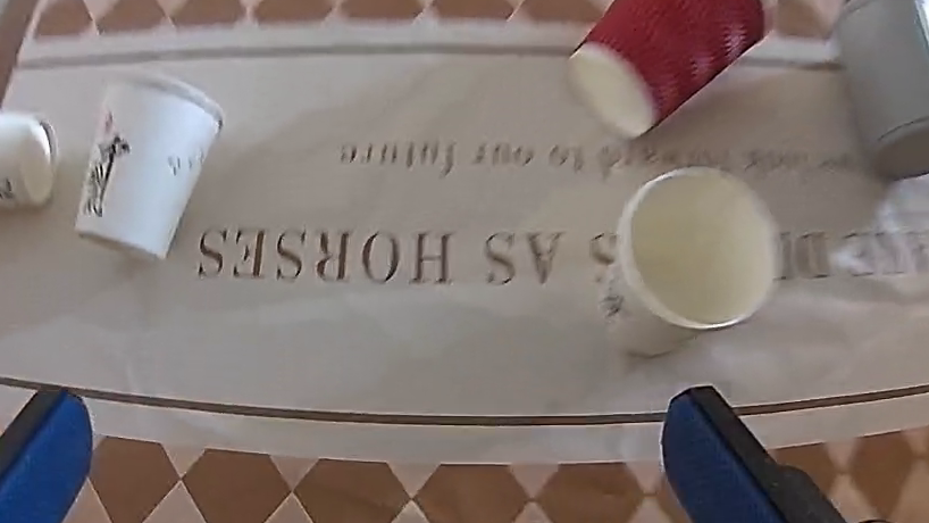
Is this statement true or false: the white printed cup @ (156, 127) is not to the right of the red ribbed paper cup @ (693, 9)? true
Which of the red ribbed paper cup @ (693, 9) or the white printed cup @ (156, 127) does not have the other one to its right, from the camera's view? the red ribbed paper cup
